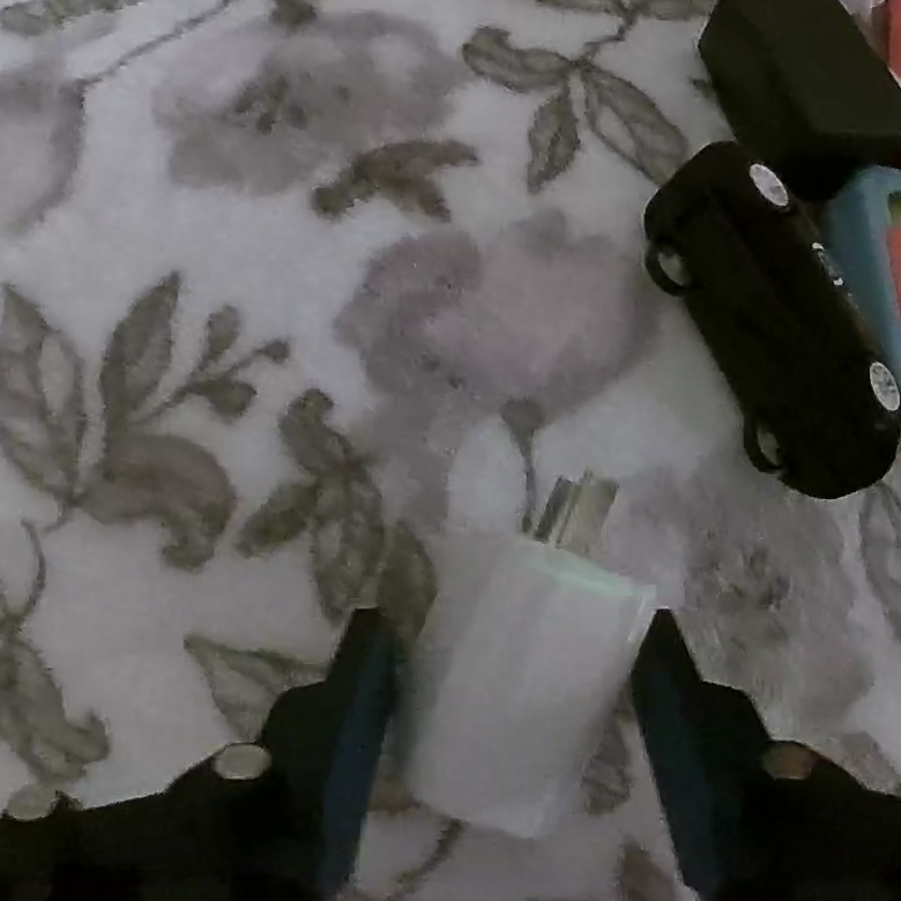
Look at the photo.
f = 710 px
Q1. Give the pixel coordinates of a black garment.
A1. The camera can't see the black garment from here.

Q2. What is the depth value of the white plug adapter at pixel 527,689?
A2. 10.0 centimeters.

